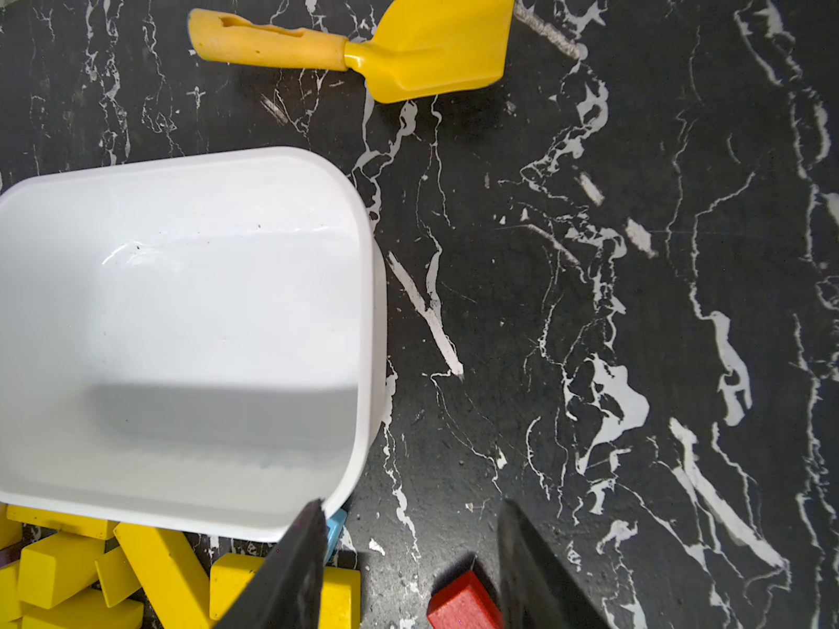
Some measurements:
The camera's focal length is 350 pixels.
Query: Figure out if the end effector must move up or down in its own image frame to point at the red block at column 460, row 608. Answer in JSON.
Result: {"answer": "down"}
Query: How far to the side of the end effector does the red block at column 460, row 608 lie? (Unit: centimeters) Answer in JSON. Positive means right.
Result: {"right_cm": 2.4}
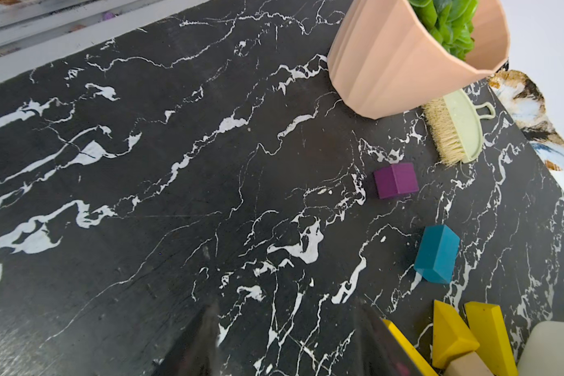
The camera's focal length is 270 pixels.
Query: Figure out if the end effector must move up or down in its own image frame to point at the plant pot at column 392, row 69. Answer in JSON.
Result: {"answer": "up"}
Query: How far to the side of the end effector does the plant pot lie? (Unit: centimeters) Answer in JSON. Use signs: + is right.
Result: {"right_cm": 8.9}
